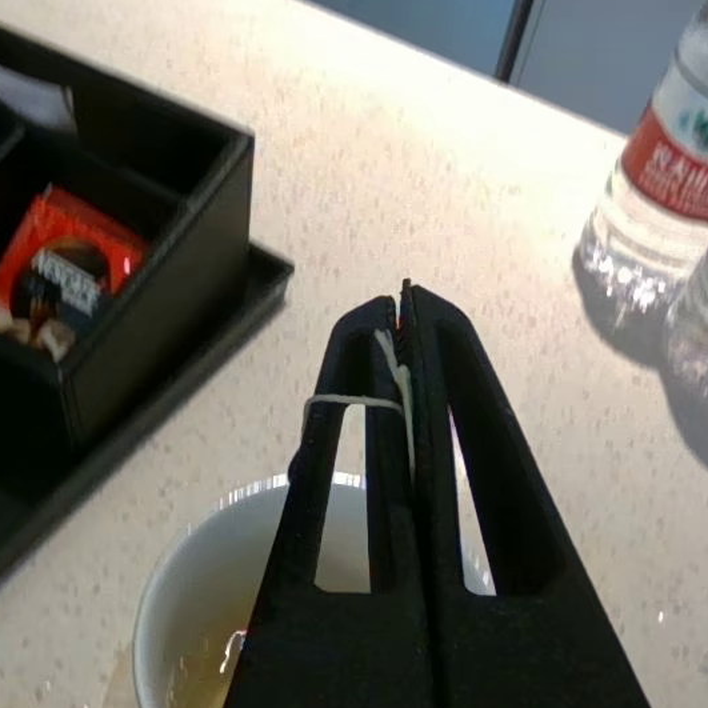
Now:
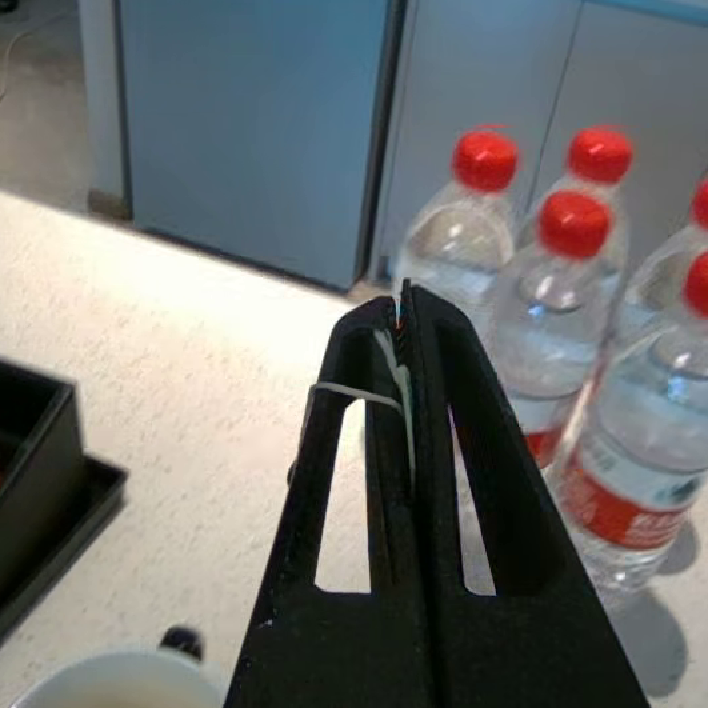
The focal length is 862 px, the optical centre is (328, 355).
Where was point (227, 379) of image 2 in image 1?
[408, 175]
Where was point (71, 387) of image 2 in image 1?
[248, 138]
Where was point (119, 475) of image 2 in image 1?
[282, 268]
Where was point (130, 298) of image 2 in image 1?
[291, 68]
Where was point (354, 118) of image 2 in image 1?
out of view
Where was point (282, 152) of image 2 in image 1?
out of view
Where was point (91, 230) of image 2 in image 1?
out of view
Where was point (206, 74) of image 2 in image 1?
out of view
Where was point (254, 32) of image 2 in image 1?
out of view
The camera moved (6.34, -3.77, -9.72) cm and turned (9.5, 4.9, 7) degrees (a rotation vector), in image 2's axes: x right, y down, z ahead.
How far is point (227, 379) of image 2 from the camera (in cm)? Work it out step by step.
In image 1: (408, 175)
Lens distortion: small
With the camera's turn undone = (408, 175) rotated by (-9.5, -4.9, -7) degrees = (320, 317)
Disparity in x = 320 - 227 = 93 px
Pixels from centre = 320 - 328 = -8 px
Depth = (focal length × move right - pixels from centre × move ahead) / disparity = (862 × 6.34 - (-8) × (-9.72)) / 93 = (5465.08 - 77.76) / 93 = 5387.32 / 93 = 57.9 cm
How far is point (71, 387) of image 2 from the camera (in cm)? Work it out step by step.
In image 1: (248, 138)
Lens distortion: small
With the camera's turn undone = (248, 138) rotated by (-9.5, -4.9, -7) degrees = (159, 299)
Disparity in x = 159 - 71 = 88 px
Pixels from centre = 159 - 328 = -169 px
Depth = (focal length × move right - pixels from centre × move ahead) / disparity = (862 × 6.34 - (-169) × (-9.72)) / 88 = (5465.08 - 1642.68) / 88 = 3822.4 / 88 = 43.4 cm
